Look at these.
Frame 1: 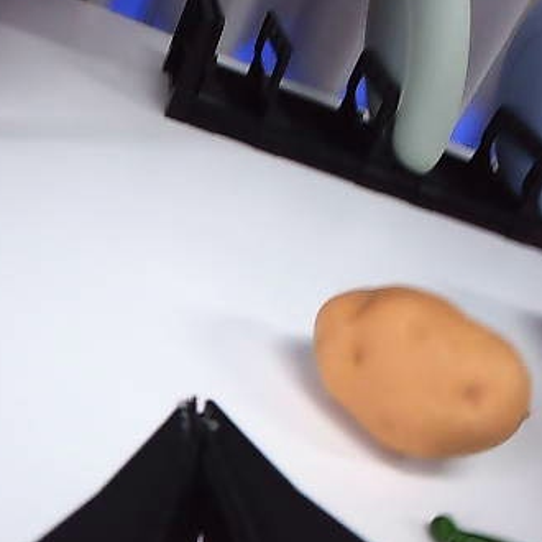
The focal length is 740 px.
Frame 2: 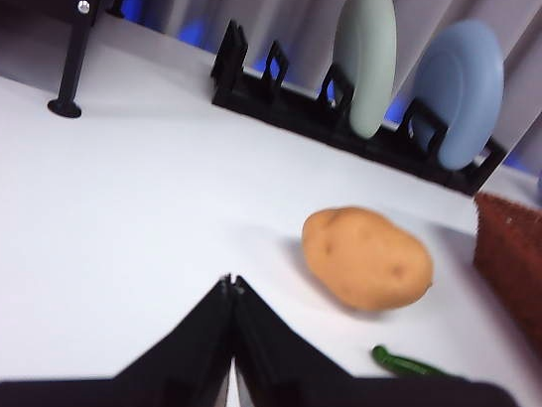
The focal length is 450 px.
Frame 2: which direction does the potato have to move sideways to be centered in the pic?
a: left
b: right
a
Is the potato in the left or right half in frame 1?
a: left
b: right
b
